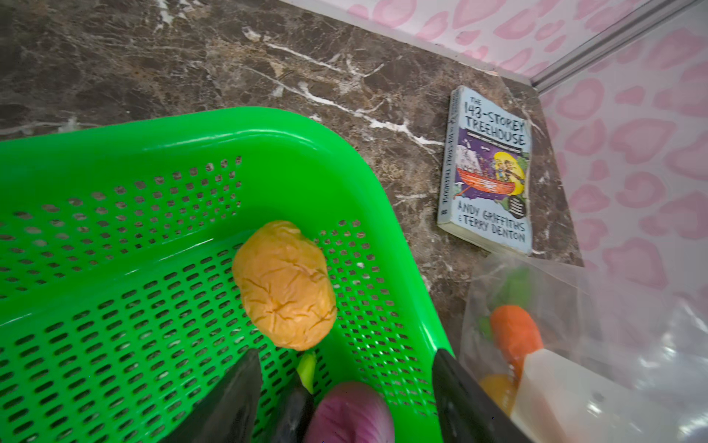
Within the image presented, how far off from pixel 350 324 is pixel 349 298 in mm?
23

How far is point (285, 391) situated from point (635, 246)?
2.102 feet

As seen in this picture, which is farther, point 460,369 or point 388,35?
point 388,35

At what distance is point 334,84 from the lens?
0.272 metres

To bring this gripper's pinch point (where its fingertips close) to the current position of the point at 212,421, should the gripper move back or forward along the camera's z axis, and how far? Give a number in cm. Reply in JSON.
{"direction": "back", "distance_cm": 3.1}

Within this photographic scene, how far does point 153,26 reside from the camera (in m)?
0.201

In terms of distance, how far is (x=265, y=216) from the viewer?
0.196 meters

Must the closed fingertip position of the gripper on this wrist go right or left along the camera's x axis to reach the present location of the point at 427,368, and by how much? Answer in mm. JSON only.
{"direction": "right", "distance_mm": 51}

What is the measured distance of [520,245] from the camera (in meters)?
0.316

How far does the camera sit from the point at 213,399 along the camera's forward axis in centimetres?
6.9

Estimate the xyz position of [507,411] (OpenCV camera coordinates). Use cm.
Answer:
(12.9, 14.1, 19.6)

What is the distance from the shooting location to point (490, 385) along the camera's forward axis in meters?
0.225

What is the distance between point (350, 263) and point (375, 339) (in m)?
0.055

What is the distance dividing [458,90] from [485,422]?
1.257 feet

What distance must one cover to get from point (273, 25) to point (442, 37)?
0.284 metres

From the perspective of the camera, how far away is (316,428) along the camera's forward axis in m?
0.156

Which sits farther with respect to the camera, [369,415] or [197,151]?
[369,415]

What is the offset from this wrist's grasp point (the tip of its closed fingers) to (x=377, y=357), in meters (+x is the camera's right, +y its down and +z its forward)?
(0.025, 0.044, 0.089)

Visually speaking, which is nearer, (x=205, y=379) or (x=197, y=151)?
(x=197, y=151)

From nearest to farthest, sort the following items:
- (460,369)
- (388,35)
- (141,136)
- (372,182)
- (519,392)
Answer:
1. (460,369)
2. (141,136)
3. (372,182)
4. (519,392)
5. (388,35)

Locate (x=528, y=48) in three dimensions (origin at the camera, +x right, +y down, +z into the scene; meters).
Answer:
(0.332, -0.291, 0.447)

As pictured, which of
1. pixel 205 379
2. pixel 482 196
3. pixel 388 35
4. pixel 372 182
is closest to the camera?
pixel 372 182

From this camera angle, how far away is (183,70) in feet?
0.672

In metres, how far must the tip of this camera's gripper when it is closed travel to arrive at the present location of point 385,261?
0.067

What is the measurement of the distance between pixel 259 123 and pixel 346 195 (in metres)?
0.060

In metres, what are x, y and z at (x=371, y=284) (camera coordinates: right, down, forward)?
(0.018, 0.040, 0.166)

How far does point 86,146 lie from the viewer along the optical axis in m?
0.092
